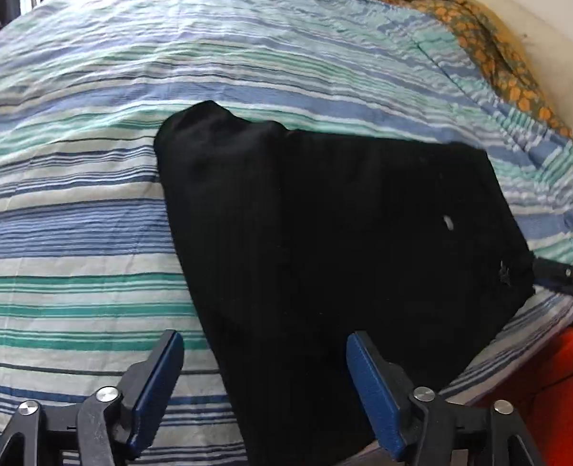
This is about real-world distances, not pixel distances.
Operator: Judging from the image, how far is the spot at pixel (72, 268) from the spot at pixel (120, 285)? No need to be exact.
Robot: About 4 cm.
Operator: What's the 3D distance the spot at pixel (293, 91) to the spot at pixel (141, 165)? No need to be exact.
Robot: About 26 cm.
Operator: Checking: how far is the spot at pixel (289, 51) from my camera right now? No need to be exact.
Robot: About 50 cm.
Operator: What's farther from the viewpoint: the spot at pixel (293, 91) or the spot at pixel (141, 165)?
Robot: The spot at pixel (293, 91).
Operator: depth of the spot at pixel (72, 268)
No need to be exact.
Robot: About 16 cm.
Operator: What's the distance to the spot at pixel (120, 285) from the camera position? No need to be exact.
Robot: About 17 cm.
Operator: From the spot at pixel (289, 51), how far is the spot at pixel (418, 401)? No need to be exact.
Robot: About 59 cm.
